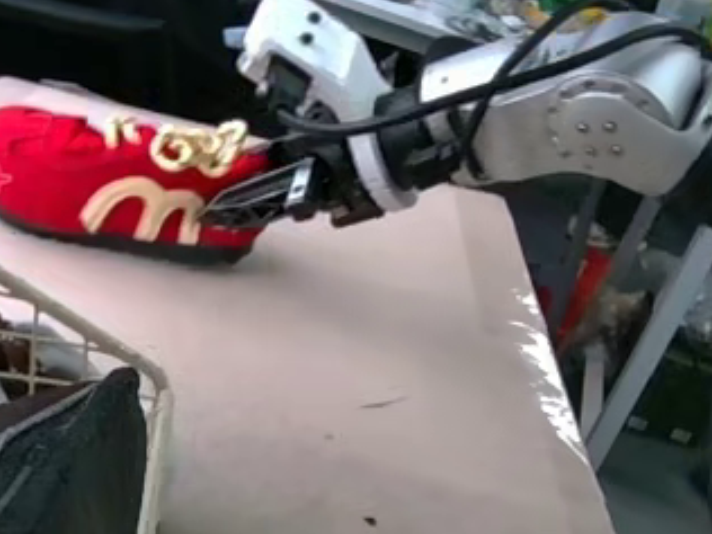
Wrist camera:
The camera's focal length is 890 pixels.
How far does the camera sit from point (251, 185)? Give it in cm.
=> 45 centimeters
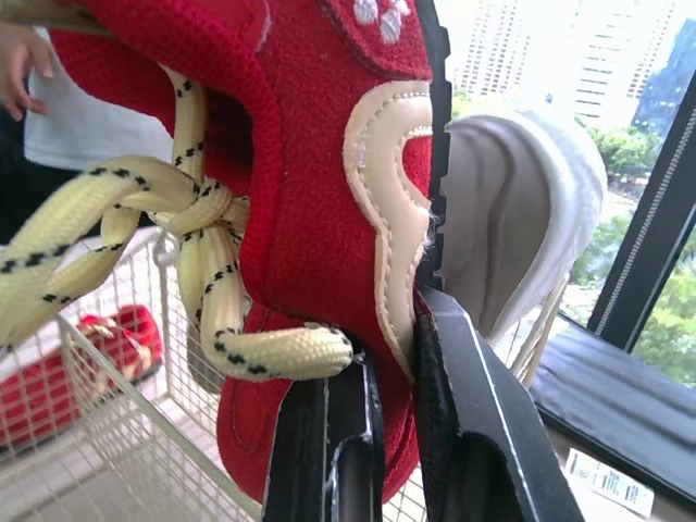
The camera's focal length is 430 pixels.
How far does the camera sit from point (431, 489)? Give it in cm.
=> 7 centimeters
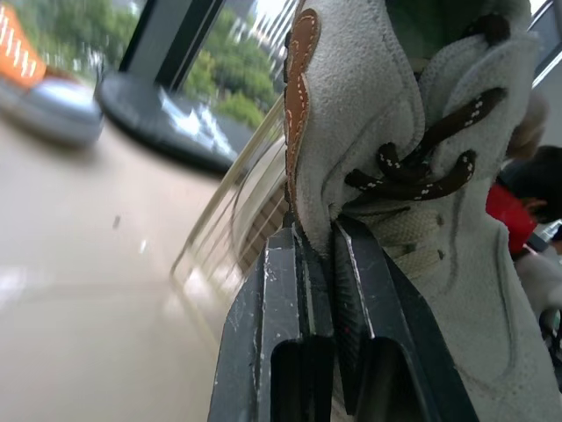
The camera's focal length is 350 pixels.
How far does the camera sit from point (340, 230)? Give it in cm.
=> 8 centimeters
